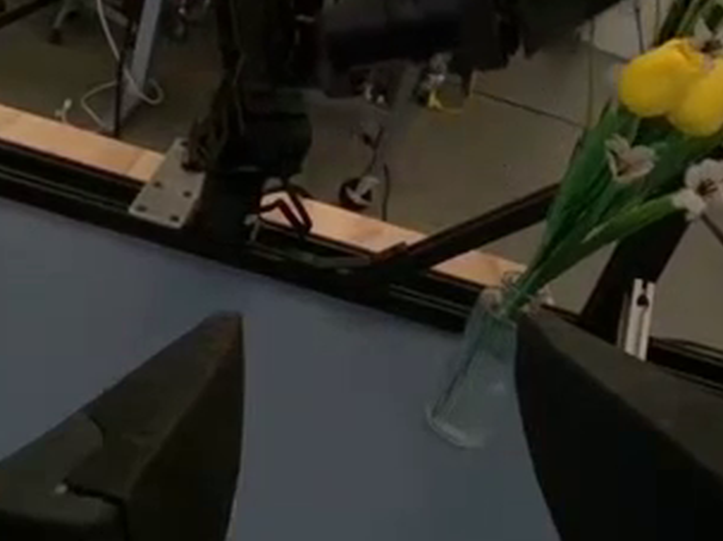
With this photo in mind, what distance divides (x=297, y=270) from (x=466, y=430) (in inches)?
8.39

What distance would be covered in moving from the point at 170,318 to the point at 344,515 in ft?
0.70

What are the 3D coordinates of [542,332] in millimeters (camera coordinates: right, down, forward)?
(23, 8, 101)

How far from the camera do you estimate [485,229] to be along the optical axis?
2.240 ft

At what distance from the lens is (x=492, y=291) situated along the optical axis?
56.7cm

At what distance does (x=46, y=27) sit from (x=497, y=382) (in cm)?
348.9

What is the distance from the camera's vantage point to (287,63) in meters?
0.57

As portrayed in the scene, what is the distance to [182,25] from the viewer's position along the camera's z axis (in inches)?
137.95

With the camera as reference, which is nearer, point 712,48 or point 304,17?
point 712,48

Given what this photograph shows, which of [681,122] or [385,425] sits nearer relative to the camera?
[681,122]

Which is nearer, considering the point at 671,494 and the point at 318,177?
the point at 671,494

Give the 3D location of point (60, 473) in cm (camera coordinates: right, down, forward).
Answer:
(-2.4, 1.6, 6.2)

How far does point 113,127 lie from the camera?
2768mm

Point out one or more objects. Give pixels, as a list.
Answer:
- clear vase (473, 370)

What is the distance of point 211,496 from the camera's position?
8.6 cm

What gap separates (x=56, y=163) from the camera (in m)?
0.72

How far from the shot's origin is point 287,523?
0.48 meters

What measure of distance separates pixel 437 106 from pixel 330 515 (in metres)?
3.76
